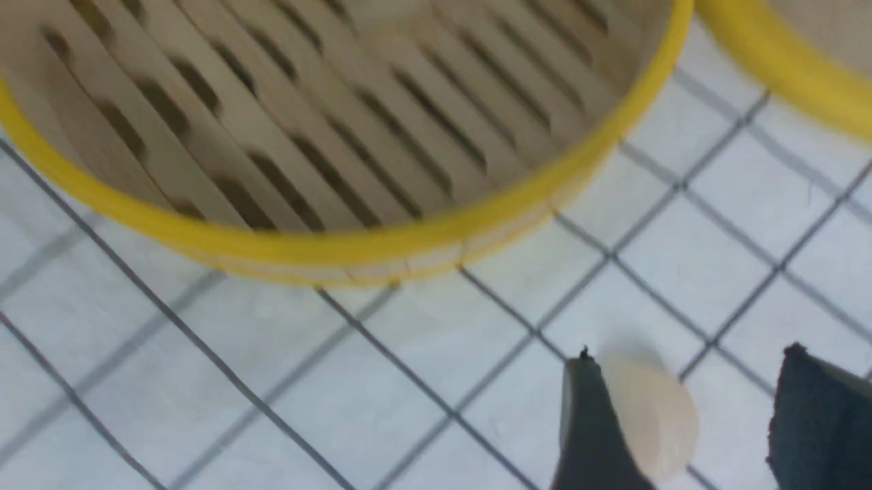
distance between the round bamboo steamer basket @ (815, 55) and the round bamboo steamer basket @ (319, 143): 195 mm
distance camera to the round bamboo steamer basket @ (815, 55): 242 mm
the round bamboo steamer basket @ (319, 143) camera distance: 230 mm
